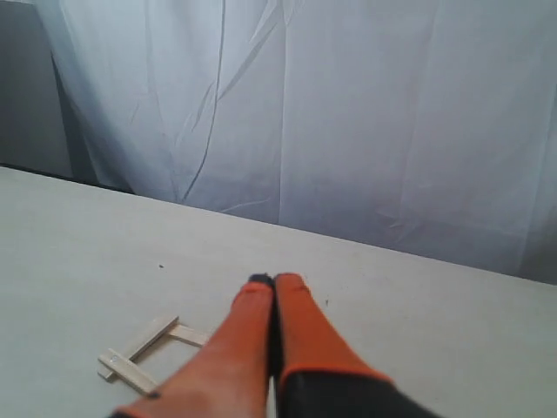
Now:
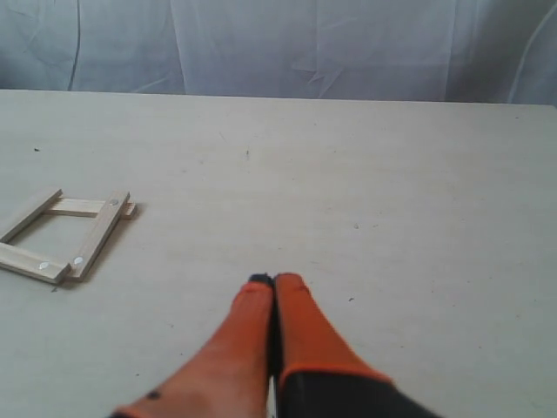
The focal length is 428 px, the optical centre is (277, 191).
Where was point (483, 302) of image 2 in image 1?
out of view
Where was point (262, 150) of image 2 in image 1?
[340, 302]
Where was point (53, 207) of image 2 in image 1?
[171, 332]
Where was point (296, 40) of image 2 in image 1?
[383, 191]
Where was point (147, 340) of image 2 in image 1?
out of view
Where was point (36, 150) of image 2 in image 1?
[160, 266]
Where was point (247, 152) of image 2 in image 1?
[327, 302]
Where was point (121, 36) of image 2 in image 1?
[236, 163]
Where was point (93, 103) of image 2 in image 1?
[207, 224]
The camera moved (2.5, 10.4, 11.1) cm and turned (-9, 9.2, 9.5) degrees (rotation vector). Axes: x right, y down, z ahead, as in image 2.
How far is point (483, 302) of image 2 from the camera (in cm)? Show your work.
Match in image 1: out of view, so can't triangulate
Estimated depth ~ 34.1 cm
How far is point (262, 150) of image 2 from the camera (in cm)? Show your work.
Match in image 1: (340, 302)
Lens distortion: small
With the camera's turn undone = (340, 302) rotated by (9, -9.2, -9.5) degrees = (282, 226)
Parallax in y = 226 - 150 = 76 px
Pixels from centre = 226 - 191 = 35 px
Depth = (focal length * move down - pixels from centre * move ahead) / parallax = (428 * 10.4 - 35 * 11.1) / 76 = (4451.2 - 388.5) / 76 = 4062.7 / 76 = 53.5 cm
